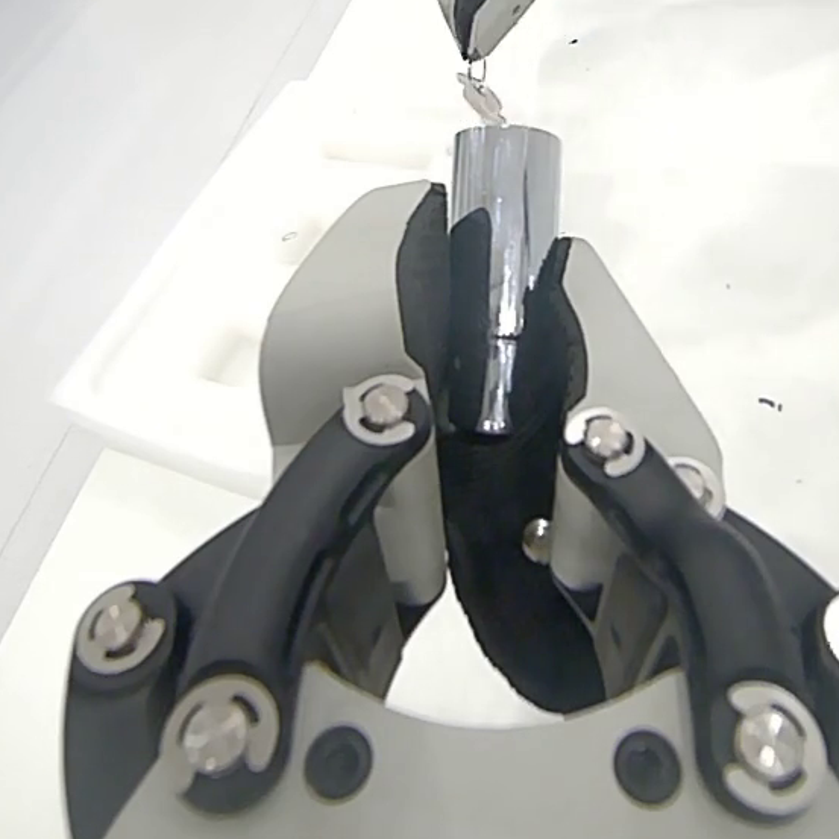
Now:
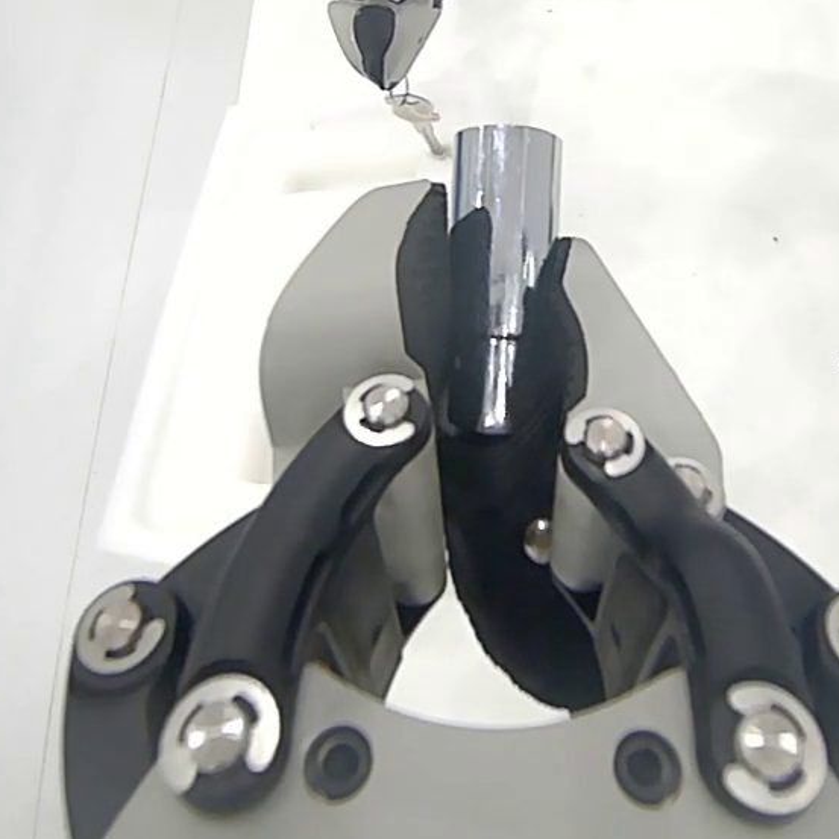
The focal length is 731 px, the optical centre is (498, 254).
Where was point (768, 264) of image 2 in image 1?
[716, 305]
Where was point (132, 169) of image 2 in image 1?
[201, 170]
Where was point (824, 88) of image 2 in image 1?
[808, 173]
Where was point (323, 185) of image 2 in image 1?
[348, 159]
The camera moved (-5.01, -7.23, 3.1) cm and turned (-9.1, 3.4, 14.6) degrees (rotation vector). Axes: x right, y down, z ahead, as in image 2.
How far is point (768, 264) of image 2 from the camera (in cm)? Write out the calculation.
Same point in image 1: (716, 305)
Lens distortion: small
Without the rotation = (716, 305) rotated by (9.1, -3.4, -14.6) degrees = (662, 139)
Shift in y = 139 - 264 = -125 px
Pixels from centre = 139 - 254 = -115 px
Depth = (focal length * move down - pixels from centre * move ahead) / shift = (731 * (-7.23) - (-115) * 3.1) / (-125) = (-5285.13 - (-356.5)) / (-125) = -4928.63 / (-125) = 39.4 cm
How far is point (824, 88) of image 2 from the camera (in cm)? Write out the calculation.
Same point in image 1: (808, 173)
Lens distortion: small
Without the rotation = (808, 173) rotated by (9.1, -3.4, -14.6) degrees = (724, -16)
Shift in y = -16 - 88 = -104 px
Pixels from centre = -16 - 254 = -270 px
Depth = (focal length * move down - pixels from centre * move ahead) / shift = (731 * (-7.23) - (-270) * 3.1) / (-104) = (-5285.13 - (-837)) / (-104) = -4448.13 / (-104) = 42.8 cm
